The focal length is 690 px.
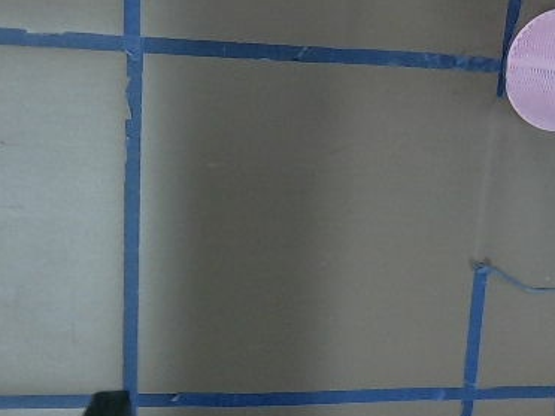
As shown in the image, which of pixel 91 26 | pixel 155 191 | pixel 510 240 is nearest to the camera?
pixel 91 26

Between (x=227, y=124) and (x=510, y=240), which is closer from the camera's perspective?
(x=227, y=124)

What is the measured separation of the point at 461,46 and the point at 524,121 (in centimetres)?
6.9

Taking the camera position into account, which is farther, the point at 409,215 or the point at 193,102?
the point at 409,215

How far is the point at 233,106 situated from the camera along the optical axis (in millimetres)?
440

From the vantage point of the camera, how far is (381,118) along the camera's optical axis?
454mm

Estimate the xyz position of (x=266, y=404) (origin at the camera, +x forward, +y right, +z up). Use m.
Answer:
(0.500, -0.008, -0.138)

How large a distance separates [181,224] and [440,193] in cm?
17.7

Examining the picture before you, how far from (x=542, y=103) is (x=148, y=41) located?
0.805 ft

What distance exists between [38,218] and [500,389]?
0.35 meters

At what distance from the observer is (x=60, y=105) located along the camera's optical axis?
427 mm

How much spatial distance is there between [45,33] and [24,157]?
0.08 meters

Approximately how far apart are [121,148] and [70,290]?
100 mm

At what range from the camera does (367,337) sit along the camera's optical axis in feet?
1.62

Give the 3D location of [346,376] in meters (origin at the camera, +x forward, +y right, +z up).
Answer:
(0.501, 0.049, -0.119)

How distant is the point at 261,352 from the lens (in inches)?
19.22

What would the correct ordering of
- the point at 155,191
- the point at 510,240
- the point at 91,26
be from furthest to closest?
the point at 510,240, the point at 155,191, the point at 91,26

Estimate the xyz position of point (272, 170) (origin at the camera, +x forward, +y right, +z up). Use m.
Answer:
(0.455, -0.003, 0.025)

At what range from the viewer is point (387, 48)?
44.2cm

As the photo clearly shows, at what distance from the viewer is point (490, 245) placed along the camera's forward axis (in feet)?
1.60

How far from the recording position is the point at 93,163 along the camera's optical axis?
1.441ft

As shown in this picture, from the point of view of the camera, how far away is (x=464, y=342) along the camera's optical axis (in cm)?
50.5

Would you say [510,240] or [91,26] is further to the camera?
[510,240]
